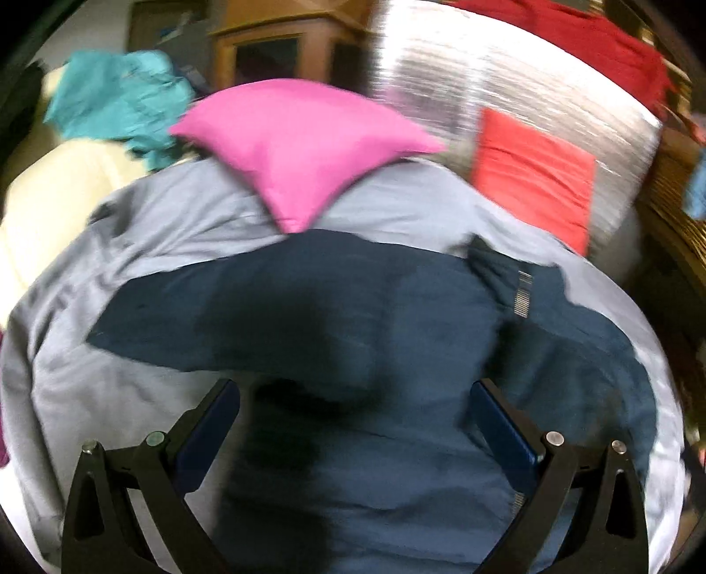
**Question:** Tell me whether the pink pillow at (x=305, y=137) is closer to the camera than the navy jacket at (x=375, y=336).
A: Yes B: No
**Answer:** B

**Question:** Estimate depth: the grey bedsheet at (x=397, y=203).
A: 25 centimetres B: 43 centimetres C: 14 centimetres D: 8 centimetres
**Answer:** B

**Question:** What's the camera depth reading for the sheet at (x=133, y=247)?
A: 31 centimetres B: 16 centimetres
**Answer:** A

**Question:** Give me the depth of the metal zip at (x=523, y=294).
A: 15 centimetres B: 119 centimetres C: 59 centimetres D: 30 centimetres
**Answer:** D

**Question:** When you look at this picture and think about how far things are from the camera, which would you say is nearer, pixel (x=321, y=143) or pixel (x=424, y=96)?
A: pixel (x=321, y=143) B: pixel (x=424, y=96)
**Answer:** A

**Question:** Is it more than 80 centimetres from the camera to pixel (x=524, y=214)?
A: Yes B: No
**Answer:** B

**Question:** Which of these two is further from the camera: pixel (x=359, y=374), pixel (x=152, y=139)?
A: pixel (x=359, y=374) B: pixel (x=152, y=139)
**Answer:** B

